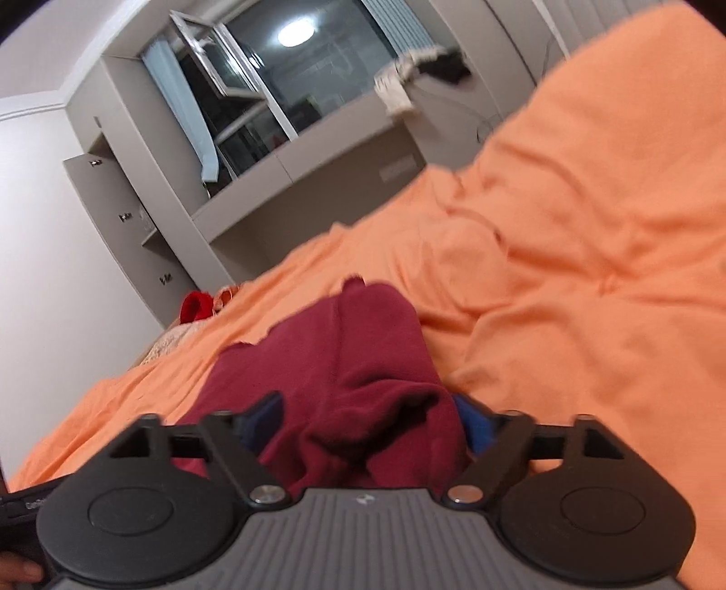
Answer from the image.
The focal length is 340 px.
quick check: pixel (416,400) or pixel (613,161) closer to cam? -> Pixel (416,400), it seems.
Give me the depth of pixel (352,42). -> Maybe 195.0 cm.
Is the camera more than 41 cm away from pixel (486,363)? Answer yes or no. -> no
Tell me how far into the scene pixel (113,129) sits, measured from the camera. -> 152.8 cm.
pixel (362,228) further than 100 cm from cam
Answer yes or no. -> no
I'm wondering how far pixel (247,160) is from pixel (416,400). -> My estimate is 273.6 cm.
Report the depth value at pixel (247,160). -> Estimated at 234.4 cm.
